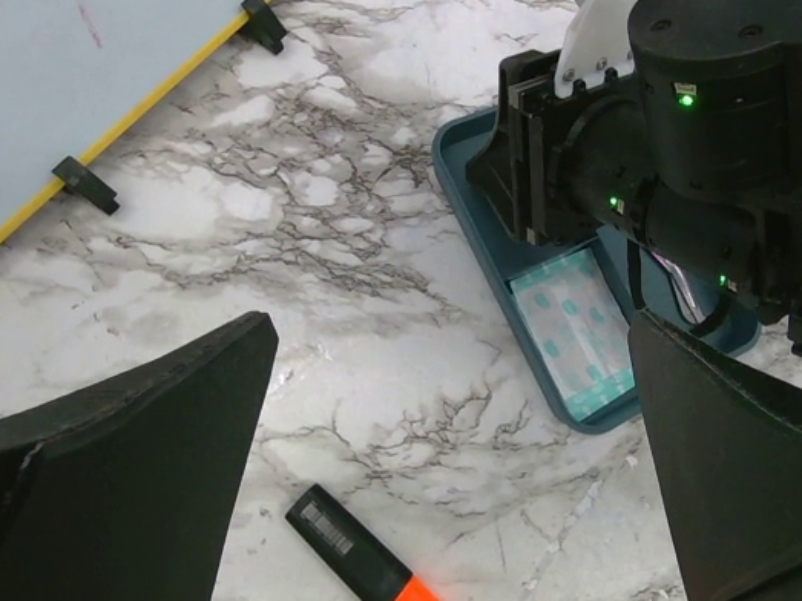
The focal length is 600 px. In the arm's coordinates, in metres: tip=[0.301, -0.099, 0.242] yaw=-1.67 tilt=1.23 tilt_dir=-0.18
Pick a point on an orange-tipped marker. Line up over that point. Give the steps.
Orange-tipped marker: at (384, 583)
Going straight down, the gripper lands at: (391, 407)
Gap right in the image ≈ -0.002 m
Gap up in the image ≈ -0.093 m
Image right, in the arm's axes = (cos(yaw), sin(yaw)) = (cos(-1.67), sin(-1.67)) = (-0.099, -0.995)
Image up, in the arm's axes = (-sin(yaw), cos(yaw)) = (0.995, -0.099)
Move = gap right × image right + gap up × image up = -0.002 × (-0.099, -0.995) + (-0.093) × (0.995, -0.099) = (-0.092, 0.011) m
New position = tip + move = (0.301, -0.099) + (-0.092, 0.011) = (0.209, -0.088) m
Length of the move = √((-0.092)² + 0.011²) = 0.093 m
Lined up before the move (within 0.02 m)? 0.093 ≥ 0.02, so no
